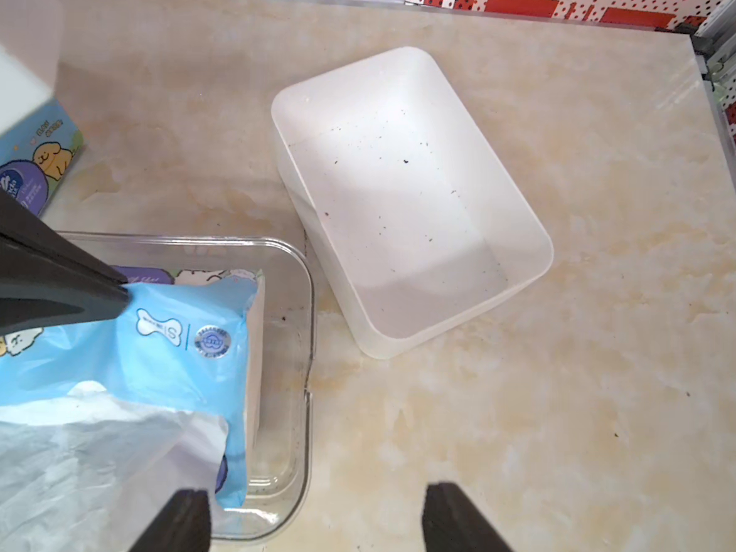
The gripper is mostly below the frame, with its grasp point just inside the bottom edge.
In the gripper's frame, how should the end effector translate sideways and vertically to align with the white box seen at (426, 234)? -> 8.6 cm to the right, 2.8 cm down
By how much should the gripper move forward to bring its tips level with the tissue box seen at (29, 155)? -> 23.3 cm
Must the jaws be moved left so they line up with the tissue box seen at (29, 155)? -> yes
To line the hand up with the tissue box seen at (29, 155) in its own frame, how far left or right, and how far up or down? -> 19.9 cm to the left, 2.9 cm up
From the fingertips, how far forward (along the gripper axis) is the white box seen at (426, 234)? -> 24.2 cm
